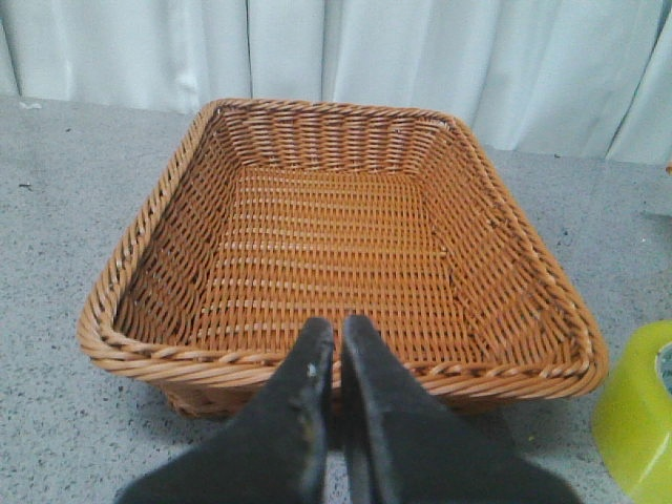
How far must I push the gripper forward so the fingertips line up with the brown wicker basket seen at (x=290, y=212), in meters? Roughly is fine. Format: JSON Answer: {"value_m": 0.30}
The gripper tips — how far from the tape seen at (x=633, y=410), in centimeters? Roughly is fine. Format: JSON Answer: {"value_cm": 20}
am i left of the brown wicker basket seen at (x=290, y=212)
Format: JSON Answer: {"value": false}
